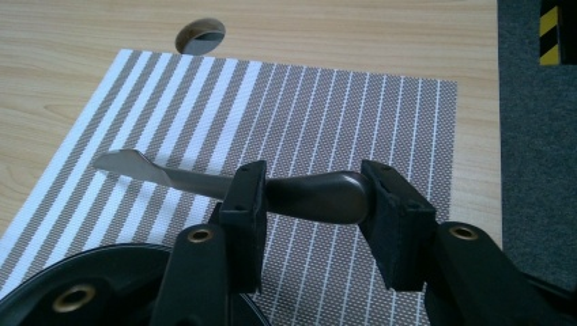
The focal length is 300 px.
Prompt: Judging from the image, how far is the surface at (483, 215) from the placemat @ (327, 107) (centimetres)? Number only.
Response: 12.2

Prompt: Tell me the depth offset from the surface at (462, 257) to the placemat @ (327, 107). Give it in centimetres. Number only.
Response: 16.2

Prompt: Is it the surface at (136, 241) or the surface at (226, 41) that's farther from the camera?
Response: surface at (226, 41)

Prompt: Which is more close to camera, the surface at (176, 283) or the surface at (323, 260)?
Response: surface at (176, 283)

Prompt: Report the point-to-point distance between the surface at (136, 241) and the surface at (323, 260). Give it in centimetres. Number only.
Response: 12.7

Prompt: How far is the surface at (471, 125) from where the picture was taken (centimetres)? Number only.
Response: 19.9

Prompt: The surface at (483, 215) is how far from the camera (centimetres)? Number only.
Response: 17.4

